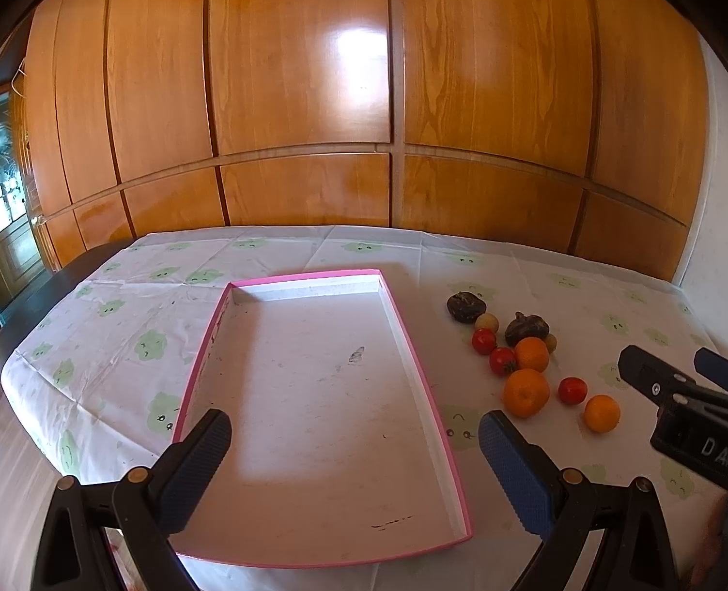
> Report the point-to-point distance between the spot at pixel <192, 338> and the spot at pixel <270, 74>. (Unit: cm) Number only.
49.6
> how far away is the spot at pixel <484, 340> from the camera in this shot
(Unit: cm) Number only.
28.0
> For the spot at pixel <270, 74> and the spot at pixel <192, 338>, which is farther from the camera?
spot at pixel <270, 74>
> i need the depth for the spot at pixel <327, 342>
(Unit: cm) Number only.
29.1
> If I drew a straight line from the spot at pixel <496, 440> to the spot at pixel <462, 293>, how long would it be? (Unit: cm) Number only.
26.7
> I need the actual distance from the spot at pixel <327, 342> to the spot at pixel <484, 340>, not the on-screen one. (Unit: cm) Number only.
15.7
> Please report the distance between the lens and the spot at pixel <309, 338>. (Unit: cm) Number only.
29.7
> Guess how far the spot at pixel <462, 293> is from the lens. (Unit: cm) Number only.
34.0
